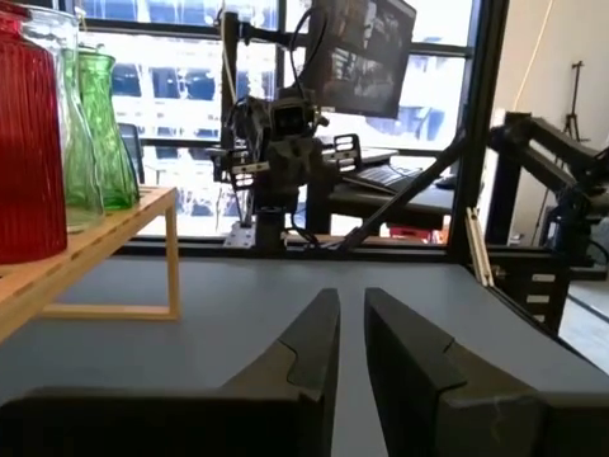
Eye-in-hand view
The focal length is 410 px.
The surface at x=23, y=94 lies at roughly 0.215 meters from the camera.
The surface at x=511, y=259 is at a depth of 0.789 meters.
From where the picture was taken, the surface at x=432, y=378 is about 0.060 meters away.
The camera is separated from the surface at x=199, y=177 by 3.486 meters.
